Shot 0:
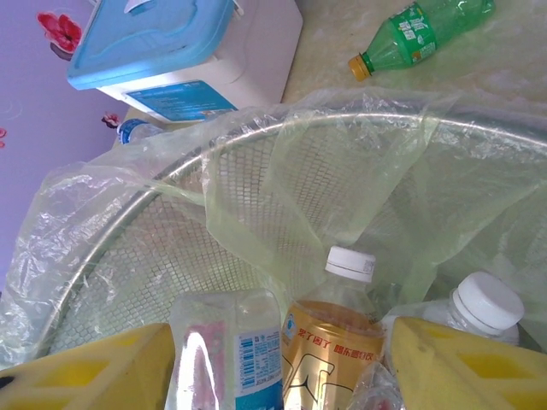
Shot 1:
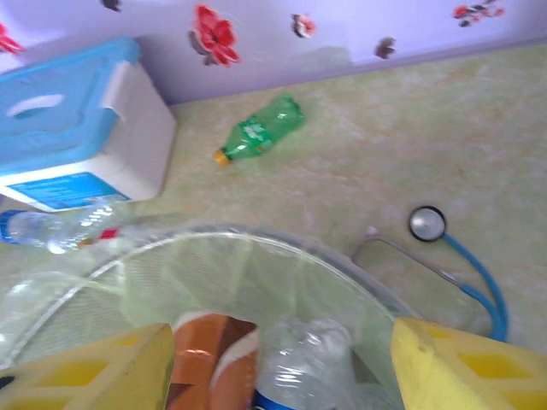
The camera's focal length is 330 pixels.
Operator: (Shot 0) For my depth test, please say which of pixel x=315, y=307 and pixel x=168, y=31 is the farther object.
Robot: pixel x=168, y=31
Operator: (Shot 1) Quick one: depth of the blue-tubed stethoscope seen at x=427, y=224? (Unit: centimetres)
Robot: 41.2 centimetres
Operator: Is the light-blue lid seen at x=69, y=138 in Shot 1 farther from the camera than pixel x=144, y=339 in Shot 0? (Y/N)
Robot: Y
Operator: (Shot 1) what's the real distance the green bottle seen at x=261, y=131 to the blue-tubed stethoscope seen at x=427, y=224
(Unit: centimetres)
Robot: 27.6 centimetres
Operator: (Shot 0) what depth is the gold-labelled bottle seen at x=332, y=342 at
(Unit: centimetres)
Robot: 18.7 centimetres
